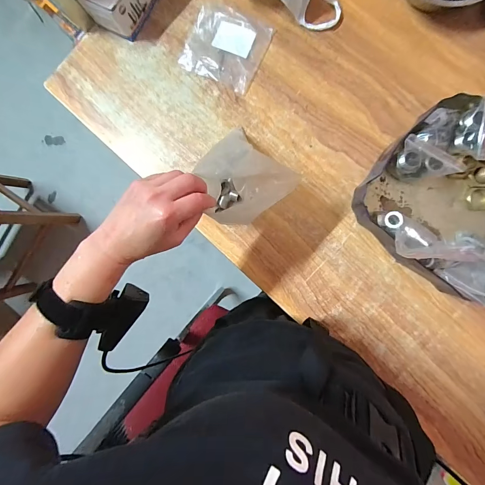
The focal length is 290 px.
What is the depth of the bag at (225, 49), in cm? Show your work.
Edges: (188, 32), (259, 66)
Physical size: about 14.1 cm
Size in the image = sqrt((259 - 188)^2 + (66 - 32)^2) = 79 px
Depth = focal length * physical size / size in the image = 290 * 14.1 / 79 = 51.8 cm
